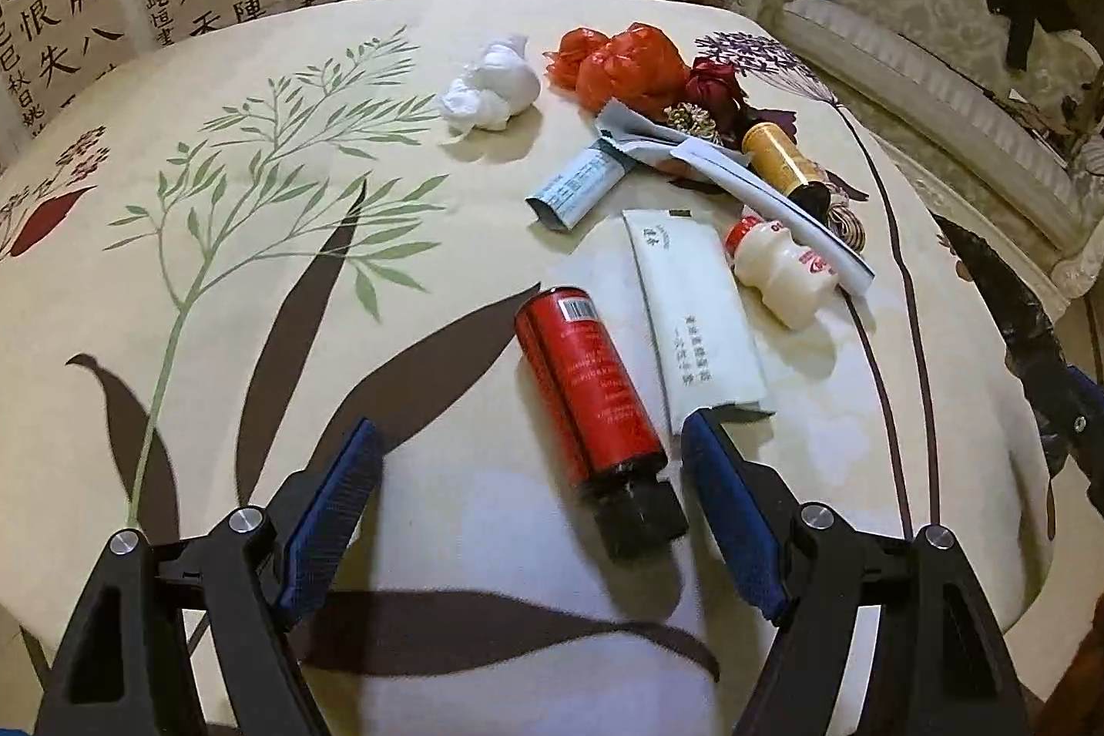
If I poke the right side of the small white drink bottle located at (783, 269), as seen in the image, does it move closer to the crumpled white tissue?

Yes.

If a divider is placed between the white flat packet located at (702, 315) and the crumpled white tissue, on which side of it in the image does the crumpled white tissue end up, left or right?

Left.

If the red bottle located at (590, 392) were perfectly sharp in this shot, would any blur on the gold bottle located at (783, 157) come from it being in front of the focus or behind the focus?

Behind the focus.

If the gold bottle located at (783, 157) were knocked directly away from the red bottle located at (590, 392), would it slide toward the right or left edge of the picture?

Right.

If the robot pushed the red bottle located at (590, 392) sideways toward the gold bottle located at (783, 157), would it push to the left or right, as seen by the camera?

Right.

